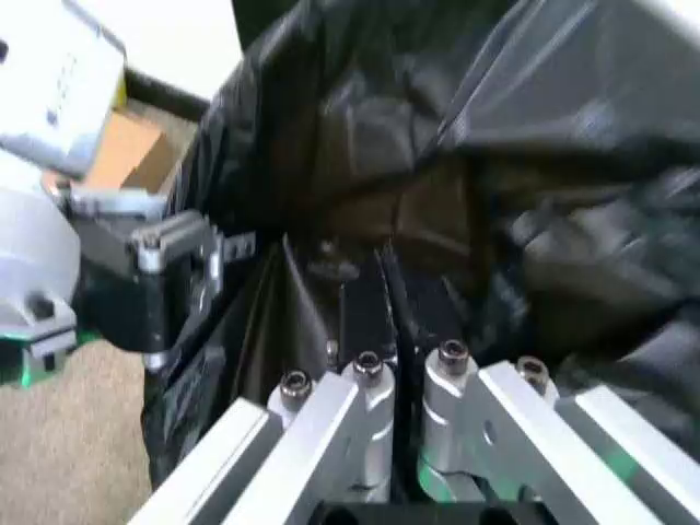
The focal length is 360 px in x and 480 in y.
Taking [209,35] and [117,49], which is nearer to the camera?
[117,49]

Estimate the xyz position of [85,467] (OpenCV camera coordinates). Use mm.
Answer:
(-335, 196, 455)

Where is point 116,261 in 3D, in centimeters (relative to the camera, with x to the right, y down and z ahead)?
(-8.8, -0.1, 13.5)

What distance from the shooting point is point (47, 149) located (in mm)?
122

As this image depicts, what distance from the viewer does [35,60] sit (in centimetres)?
11.6

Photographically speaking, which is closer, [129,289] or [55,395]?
[129,289]

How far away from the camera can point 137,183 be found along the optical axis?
1.957 feet

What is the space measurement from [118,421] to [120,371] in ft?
0.194

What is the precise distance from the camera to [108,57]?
12.8 cm

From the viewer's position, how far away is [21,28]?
113mm

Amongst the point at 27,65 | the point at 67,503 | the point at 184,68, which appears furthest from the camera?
the point at 184,68

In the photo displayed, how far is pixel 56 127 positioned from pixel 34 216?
24 millimetres

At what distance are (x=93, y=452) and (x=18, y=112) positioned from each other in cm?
46.9

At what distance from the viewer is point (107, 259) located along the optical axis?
135mm

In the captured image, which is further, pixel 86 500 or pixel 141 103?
pixel 141 103

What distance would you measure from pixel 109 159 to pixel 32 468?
36.1 centimetres

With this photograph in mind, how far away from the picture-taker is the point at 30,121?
118mm

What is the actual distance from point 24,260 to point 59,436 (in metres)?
0.477

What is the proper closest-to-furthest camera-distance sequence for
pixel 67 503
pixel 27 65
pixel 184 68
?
pixel 27 65 → pixel 67 503 → pixel 184 68

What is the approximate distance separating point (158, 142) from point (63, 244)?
55.9cm

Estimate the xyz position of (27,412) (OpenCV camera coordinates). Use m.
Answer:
(-0.430, 0.150, 0.477)

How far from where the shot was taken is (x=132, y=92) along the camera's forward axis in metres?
0.693

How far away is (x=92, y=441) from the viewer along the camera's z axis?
1.537 ft
